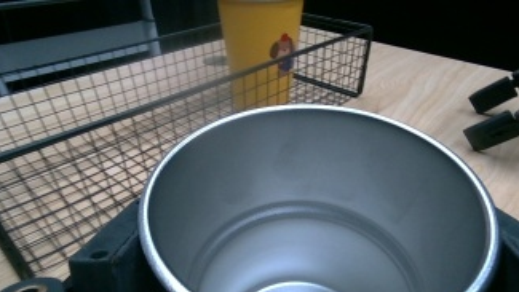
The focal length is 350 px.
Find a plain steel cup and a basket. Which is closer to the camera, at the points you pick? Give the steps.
Plain steel cup: pixel (320, 224), depth ≈ 11.7 cm
Basket: pixel (112, 99), depth ≈ 39.8 cm
Compare the depths: 11.7 < 39.8
Closer: plain steel cup
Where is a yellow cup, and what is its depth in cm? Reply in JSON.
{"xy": [261, 21], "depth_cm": 29.6}
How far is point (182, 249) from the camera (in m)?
0.09
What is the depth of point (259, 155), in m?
0.10
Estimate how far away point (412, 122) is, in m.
0.36
